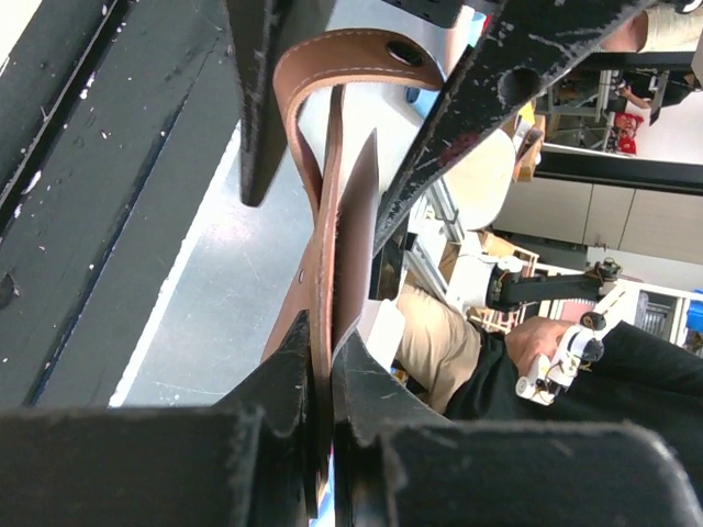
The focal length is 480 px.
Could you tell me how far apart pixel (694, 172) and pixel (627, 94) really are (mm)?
~934 mm
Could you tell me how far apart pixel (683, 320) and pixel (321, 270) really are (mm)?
~3959 mm
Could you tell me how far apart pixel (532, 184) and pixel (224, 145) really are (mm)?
~4646 mm
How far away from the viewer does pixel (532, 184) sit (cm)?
About 459.6 cm.
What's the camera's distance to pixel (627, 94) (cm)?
Pixel (627, 94) sits about 439.1 cm away.
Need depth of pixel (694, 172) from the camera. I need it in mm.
Estimated at 3981 mm.
